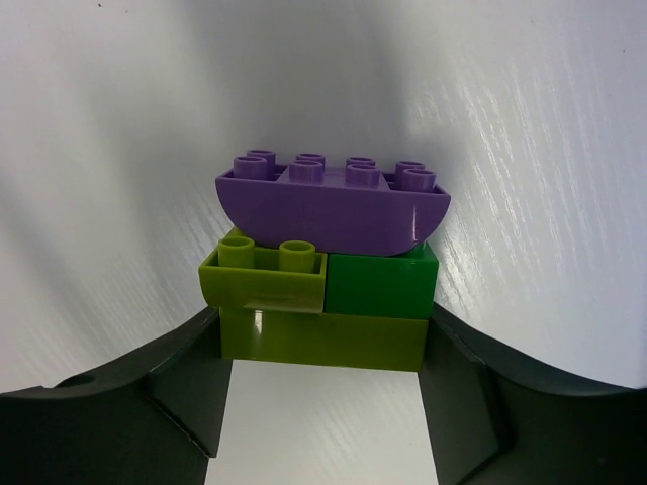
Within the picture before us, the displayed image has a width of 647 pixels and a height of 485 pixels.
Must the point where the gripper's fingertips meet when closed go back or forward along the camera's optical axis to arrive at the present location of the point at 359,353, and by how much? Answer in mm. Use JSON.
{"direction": "back", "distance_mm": 29}

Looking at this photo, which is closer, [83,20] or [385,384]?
[83,20]

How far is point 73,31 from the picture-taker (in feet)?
0.400

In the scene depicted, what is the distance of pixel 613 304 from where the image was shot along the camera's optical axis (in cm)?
14.8

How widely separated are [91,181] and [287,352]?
91mm

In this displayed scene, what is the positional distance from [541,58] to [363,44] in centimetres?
5.5

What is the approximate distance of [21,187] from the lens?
0.140 meters

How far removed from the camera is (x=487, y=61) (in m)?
0.121

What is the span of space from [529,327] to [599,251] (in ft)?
0.124

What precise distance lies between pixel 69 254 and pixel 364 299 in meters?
0.114

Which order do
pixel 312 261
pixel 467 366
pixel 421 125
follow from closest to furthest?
pixel 467 366, pixel 312 261, pixel 421 125

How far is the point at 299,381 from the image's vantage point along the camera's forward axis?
0.540 feet

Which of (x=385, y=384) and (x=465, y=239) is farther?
(x=385, y=384)

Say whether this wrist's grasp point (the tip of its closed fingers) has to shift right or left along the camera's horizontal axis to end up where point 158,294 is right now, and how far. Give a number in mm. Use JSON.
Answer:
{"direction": "left", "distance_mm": 64}

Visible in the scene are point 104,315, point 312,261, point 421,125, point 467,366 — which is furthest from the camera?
point 104,315

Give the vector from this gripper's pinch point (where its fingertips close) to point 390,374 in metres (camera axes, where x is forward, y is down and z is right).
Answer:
(0.013, 0.030, 0.027)

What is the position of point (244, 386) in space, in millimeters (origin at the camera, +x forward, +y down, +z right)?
(166, 58, -36)

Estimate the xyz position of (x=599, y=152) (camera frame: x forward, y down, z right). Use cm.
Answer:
(13.0, -3.1, 8.9)

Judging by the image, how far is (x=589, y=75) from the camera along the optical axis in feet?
0.399

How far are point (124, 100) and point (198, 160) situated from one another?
29 millimetres

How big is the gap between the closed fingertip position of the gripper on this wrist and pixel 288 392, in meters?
0.046

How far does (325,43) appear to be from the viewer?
12.1 centimetres

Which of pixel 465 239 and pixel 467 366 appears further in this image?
pixel 465 239

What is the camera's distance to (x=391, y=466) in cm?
17.9

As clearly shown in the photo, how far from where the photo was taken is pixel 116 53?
0.405 feet

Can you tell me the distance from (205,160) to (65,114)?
0.158ft

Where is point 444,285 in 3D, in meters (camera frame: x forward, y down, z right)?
(0.148, 0.014, 0.042)
